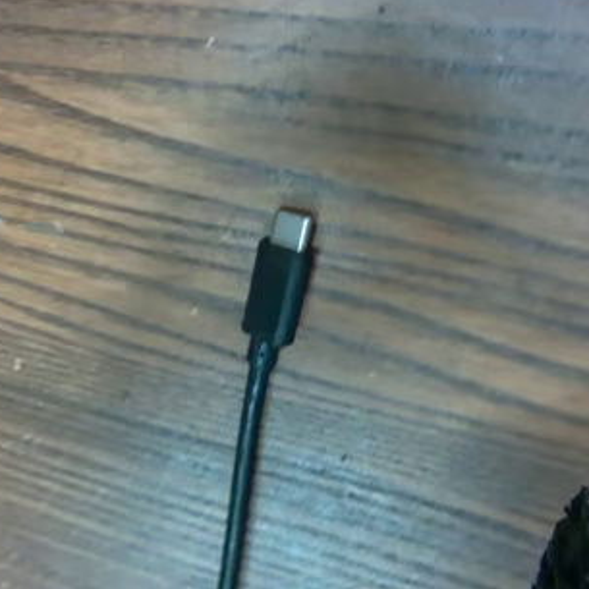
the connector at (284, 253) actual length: 1 inch
